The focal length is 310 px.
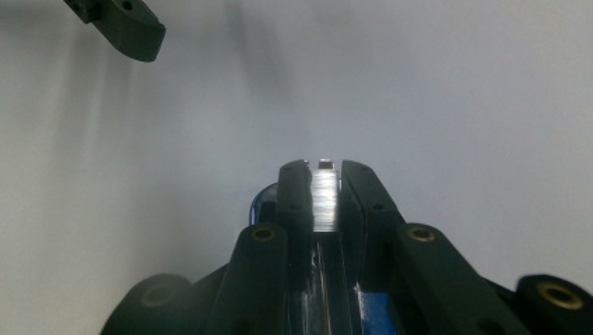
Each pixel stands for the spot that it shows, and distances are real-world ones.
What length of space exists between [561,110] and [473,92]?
4.8 cm

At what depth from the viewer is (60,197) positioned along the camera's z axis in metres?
0.15

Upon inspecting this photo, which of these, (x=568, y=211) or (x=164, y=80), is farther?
(x=164, y=80)

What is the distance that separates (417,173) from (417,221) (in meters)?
0.03

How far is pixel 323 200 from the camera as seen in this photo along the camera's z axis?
90 millimetres

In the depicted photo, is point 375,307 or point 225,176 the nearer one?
point 375,307

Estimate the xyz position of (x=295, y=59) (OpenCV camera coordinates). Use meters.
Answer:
(0.000, -0.070, 0.198)

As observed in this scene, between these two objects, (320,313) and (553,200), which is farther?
(553,200)

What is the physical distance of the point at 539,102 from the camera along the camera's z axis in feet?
0.58

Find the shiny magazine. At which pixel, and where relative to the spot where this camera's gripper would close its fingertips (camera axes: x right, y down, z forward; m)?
[325, 200], offset (0.000, 0.003, -0.022)

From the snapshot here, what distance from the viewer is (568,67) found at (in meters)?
0.19

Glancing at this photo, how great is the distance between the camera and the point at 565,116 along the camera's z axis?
171 mm

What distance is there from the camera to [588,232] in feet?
0.46

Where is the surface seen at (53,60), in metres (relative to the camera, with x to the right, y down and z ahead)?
(-0.164, -0.072, 0.204)

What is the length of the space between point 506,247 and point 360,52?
0.14 meters

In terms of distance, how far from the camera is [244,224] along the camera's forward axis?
145 mm

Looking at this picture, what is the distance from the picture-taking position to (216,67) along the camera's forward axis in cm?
19.6

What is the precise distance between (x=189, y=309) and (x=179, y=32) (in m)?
0.21
